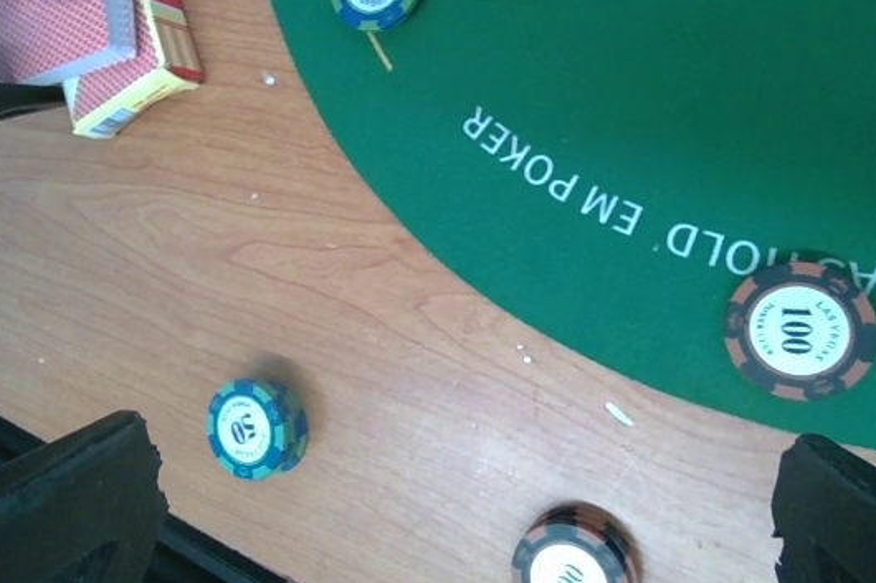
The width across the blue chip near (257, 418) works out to 43 mm.
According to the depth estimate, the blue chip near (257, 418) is 255 mm from the camera.
